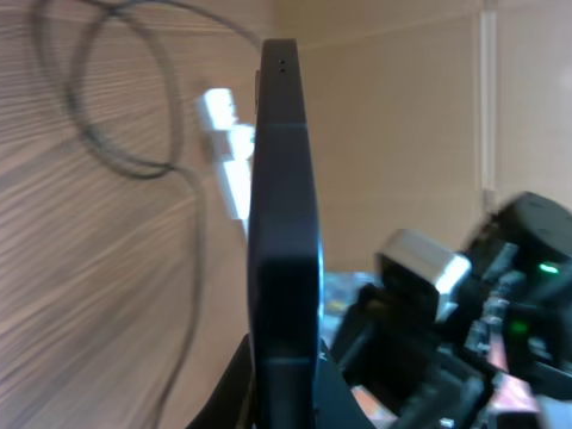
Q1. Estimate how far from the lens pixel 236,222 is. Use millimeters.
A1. 661 millimeters

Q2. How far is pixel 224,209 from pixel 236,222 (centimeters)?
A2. 4.2 centimeters

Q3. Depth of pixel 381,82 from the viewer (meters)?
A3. 0.866 meters

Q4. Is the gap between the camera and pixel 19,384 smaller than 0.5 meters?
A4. yes

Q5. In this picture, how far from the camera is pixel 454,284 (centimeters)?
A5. 19.9 centimeters

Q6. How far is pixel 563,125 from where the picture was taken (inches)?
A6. 31.2 inches

